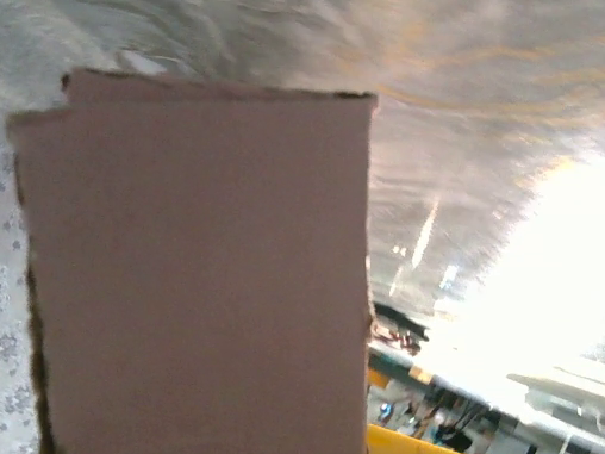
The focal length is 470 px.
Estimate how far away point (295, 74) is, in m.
0.139
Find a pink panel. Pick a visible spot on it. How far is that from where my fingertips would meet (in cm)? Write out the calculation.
Where the fingertips would meet: at (245, 438), depth ≈ 9.3 cm
Pink panel: at (203, 298), depth ≈ 5.4 cm
Ahead = object depth − fingertip depth = 5.4 − 9.3 = -3.9 cm
Right of the fingertips ≈ -0.5 cm
Down from the fingertips ≈ -3.1 cm
Total distance = √(ahead² + right² + down²) = √((-3.9)² + (-0.5)² + (-3.1)²) = 5.0 cm
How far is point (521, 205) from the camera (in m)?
0.143
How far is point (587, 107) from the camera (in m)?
0.094
